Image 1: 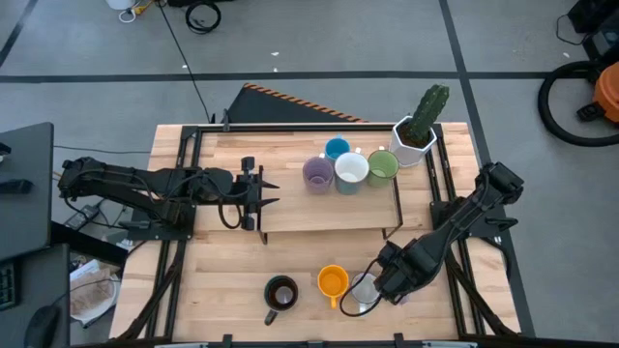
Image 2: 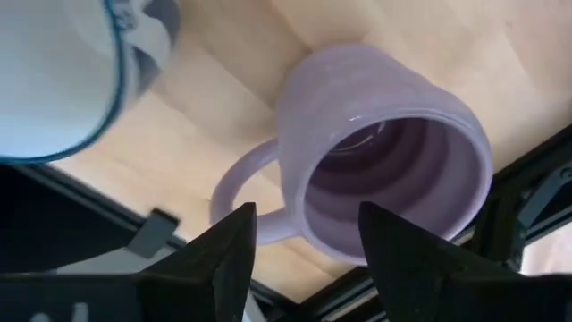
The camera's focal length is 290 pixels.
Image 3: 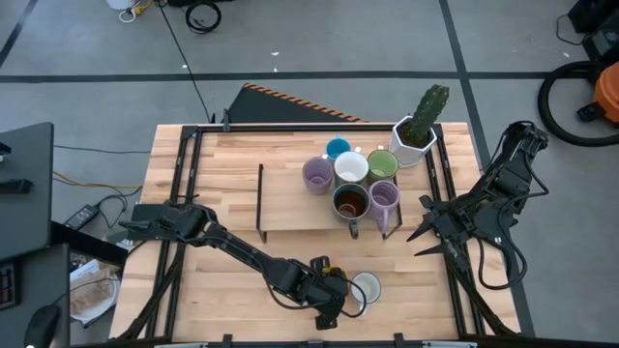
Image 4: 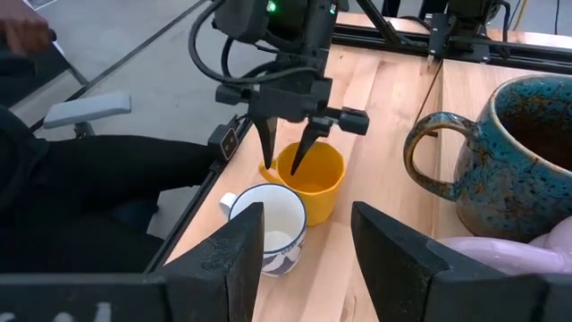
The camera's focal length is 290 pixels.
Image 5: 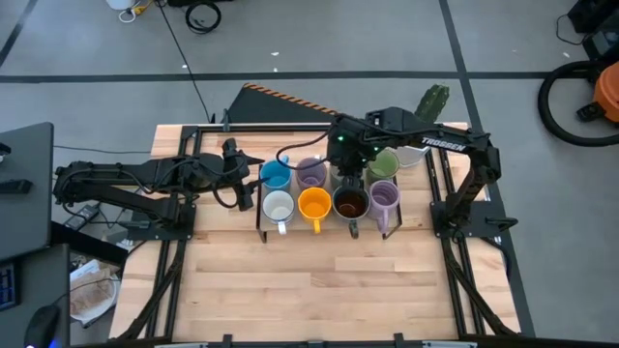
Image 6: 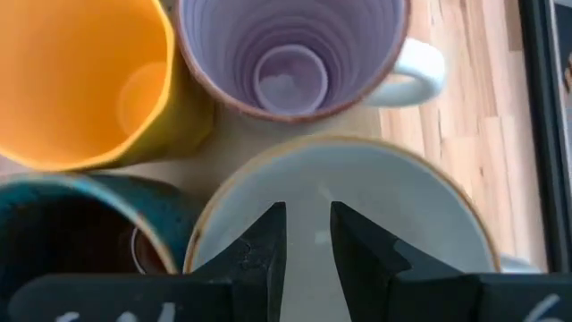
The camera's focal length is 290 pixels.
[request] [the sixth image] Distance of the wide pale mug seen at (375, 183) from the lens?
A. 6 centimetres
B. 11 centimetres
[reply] B
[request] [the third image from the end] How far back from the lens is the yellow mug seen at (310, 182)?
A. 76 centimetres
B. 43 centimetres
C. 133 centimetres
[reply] B
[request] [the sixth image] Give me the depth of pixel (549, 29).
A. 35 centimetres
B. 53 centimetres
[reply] A
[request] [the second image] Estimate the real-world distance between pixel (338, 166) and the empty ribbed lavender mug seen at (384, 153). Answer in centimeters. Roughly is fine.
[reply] 3 centimetres
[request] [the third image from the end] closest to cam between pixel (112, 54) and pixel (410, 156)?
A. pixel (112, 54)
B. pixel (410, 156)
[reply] B
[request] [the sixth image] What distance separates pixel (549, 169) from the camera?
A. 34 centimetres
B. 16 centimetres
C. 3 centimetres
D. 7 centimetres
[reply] A
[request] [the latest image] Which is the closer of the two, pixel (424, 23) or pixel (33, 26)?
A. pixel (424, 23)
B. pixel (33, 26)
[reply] B
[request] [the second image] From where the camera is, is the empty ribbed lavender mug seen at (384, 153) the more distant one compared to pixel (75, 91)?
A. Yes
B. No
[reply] A
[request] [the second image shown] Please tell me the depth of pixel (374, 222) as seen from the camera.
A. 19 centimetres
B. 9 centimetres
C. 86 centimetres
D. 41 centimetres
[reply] B
